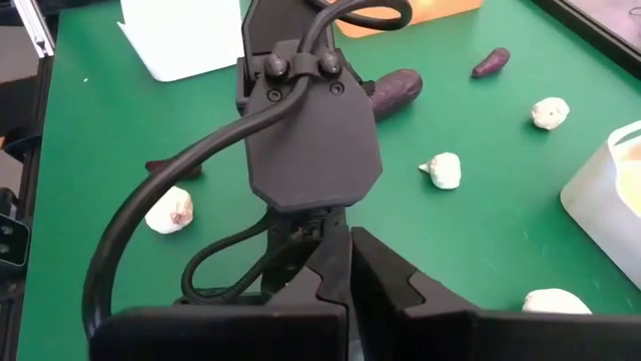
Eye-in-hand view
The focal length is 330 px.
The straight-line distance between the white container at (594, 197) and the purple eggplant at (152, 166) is sixteen inches.
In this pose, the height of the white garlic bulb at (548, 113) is one inch.
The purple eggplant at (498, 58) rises one inch from the table.
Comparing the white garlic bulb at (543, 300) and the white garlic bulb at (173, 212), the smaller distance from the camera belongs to the white garlic bulb at (543, 300).
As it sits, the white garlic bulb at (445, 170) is one inch tall.
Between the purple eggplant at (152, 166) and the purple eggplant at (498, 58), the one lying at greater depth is the purple eggplant at (498, 58).
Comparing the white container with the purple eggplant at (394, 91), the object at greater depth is the purple eggplant.
